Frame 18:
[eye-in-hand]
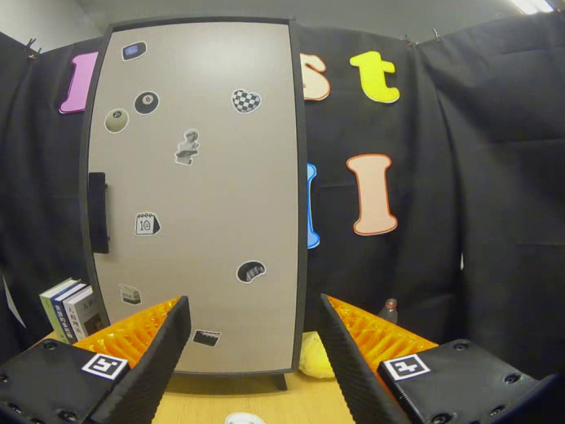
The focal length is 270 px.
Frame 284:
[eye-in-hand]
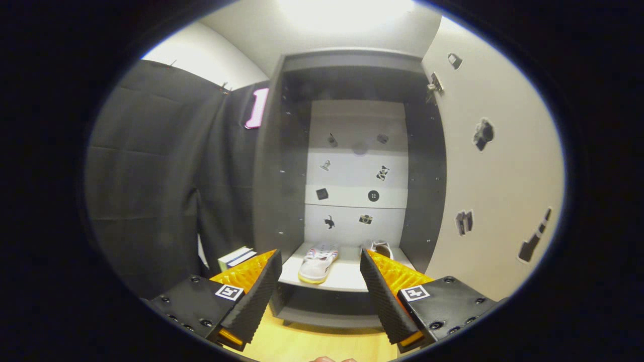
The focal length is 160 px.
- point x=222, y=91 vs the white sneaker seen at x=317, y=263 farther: Point x=222, y=91
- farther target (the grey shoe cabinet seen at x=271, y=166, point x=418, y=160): Point x=418, y=160
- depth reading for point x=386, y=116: 510 mm
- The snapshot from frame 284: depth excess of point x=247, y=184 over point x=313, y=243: 133 mm
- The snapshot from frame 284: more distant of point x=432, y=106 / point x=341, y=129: Point x=341, y=129
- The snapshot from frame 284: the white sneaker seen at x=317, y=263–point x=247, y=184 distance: 539 mm
